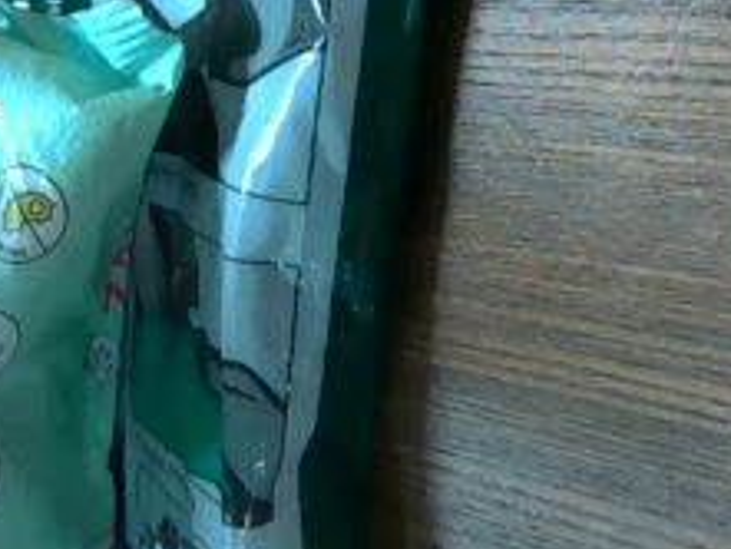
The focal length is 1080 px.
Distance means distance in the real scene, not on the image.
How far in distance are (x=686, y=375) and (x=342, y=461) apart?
0.054 m

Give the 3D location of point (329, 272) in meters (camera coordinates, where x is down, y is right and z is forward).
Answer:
(0.000, -0.004, 0.149)

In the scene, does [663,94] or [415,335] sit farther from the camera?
[415,335]

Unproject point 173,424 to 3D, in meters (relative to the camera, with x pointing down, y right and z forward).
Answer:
(0.023, -0.029, 0.176)

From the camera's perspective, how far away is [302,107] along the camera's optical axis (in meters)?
0.143

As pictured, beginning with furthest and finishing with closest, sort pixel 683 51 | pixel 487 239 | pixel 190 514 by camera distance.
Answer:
1. pixel 190 514
2. pixel 487 239
3. pixel 683 51

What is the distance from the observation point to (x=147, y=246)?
0.181 m

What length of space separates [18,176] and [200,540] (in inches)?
2.43

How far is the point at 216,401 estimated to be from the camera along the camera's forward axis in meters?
0.159

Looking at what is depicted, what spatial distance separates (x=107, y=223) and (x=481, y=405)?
5.7cm

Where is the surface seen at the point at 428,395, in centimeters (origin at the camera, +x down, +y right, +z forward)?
(1.8, 1.0, 16.0)

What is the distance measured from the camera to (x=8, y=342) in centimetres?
15.3

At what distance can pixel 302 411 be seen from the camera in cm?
15.4

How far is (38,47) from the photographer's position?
152 millimetres

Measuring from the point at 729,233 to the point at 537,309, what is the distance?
0.030 m

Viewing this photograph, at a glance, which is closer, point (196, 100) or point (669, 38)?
point (669, 38)

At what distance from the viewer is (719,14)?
0.118m

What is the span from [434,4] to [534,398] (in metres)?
0.055

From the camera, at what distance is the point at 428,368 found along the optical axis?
0.522ft

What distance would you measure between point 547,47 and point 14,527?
10.3cm

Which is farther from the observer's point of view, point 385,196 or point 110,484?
point 110,484

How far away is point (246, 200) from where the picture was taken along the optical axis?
0.489 feet

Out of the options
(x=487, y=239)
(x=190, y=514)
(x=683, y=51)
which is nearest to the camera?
(x=683, y=51)
